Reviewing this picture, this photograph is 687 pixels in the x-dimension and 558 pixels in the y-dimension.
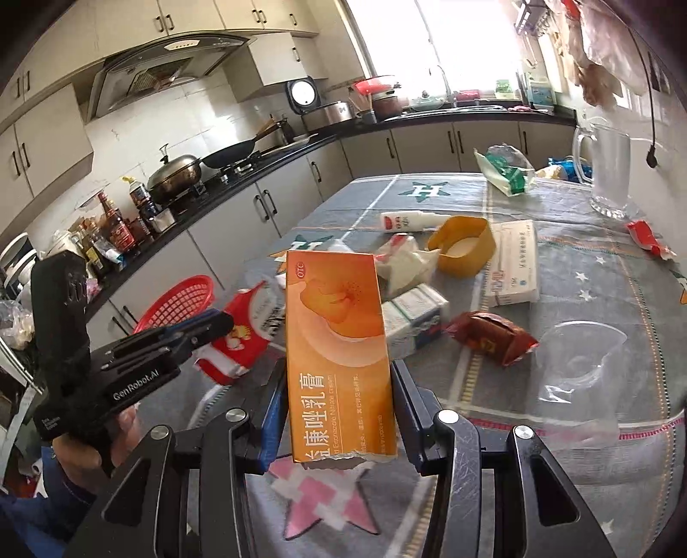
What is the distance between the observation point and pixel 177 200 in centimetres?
104.6

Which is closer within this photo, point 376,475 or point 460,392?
point 376,475

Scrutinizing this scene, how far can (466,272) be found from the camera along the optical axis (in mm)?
240

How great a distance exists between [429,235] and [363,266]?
253mm

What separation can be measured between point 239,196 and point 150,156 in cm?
69.9

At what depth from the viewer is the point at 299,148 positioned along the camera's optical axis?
1.270 meters

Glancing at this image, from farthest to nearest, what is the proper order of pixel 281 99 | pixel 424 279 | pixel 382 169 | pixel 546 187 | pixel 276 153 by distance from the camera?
pixel 281 99 → pixel 382 169 → pixel 276 153 → pixel 546 187 → pixel 424 279

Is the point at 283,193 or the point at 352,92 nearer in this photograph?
the point at 283,193

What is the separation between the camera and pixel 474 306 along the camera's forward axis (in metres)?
0.227

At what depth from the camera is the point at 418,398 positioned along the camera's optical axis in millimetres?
88

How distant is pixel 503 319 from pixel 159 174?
1319 mm

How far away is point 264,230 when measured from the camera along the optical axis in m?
1.159

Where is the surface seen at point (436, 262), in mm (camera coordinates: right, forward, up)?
(104, 264, 35)

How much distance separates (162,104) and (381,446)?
1.788 metres

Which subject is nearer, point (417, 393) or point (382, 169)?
point (417, 393)

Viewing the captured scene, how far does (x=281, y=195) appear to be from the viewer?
1.200 meters

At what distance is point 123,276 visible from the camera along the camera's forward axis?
66.0 centimetres

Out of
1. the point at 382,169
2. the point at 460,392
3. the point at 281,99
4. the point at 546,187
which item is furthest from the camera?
the point at 281,99

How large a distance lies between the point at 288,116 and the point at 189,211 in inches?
52.27

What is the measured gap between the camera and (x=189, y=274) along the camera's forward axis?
0.883m

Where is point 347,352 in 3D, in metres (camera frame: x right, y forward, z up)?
(0.003, 0.108, -0.023)

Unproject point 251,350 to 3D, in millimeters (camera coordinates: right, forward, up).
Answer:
(-74, 212, -46)

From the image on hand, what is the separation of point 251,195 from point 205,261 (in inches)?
14.16
